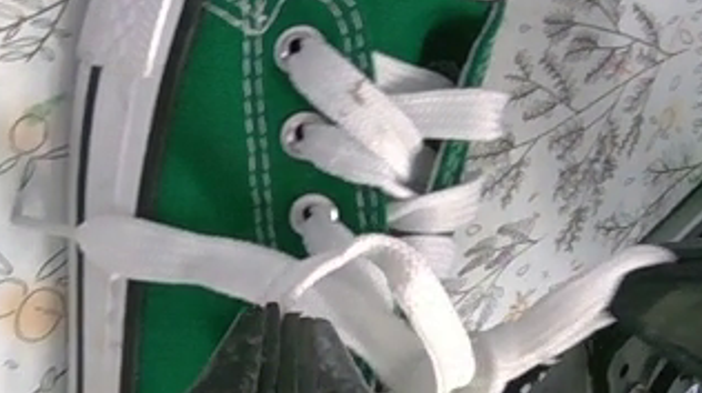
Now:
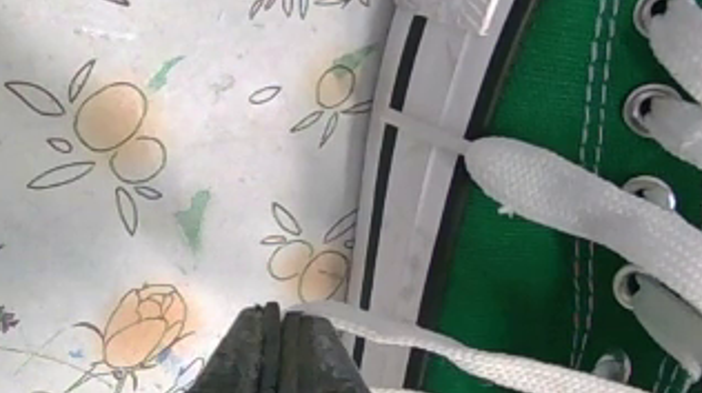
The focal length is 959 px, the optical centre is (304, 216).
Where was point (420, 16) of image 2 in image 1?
[96, 66]
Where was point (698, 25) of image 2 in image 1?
[324, 57]
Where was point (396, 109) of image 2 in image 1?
[84, 151]
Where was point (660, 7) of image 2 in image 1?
[295, 46]
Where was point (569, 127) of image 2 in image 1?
[237, 157]
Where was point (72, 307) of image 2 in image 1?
out of view
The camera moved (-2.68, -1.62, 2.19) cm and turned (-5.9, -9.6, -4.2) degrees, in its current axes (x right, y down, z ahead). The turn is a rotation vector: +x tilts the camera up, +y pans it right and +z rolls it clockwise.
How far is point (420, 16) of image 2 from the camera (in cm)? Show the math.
Match in image 1: (96, 66)
Lens distortion: small
With the camera's turn undone = (96, 66) rotated by (5.9, 9.6, 4.2) degrees = (272, -42)
Parallax in x = 272 - 420 = -148 px
Pixels from centre = 272 - 304 = -32 px
Depth = (focal length * move right - pixels from centre * move ahead) / parallax = (959 * (-2.68) - (-32) * 2.19) / (-148) = (-2570.12 - (-70.08)) / (-148) = -2500.04 / (-148) = 16.9 cm
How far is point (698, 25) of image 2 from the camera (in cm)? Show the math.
Match in image 1: (324, 57)
Lens distortion: small
With the camera's turn undone = (324, 57) rotated by (5.9, 9.6, 4.2) degrees = (505, -43)
Parallax in x = 505 - 698 = -193 px
Pixels from centre = 505 - 304 = 201 px
Depth = (focal length * move right - pixels from centre * move ahead) / parallax = (959 * (-2.68) - 201 * 2.19) / (-193) = (-2570.12 - 440.19) / (-193) = -3010.31 / (-193) = 15.6 cm
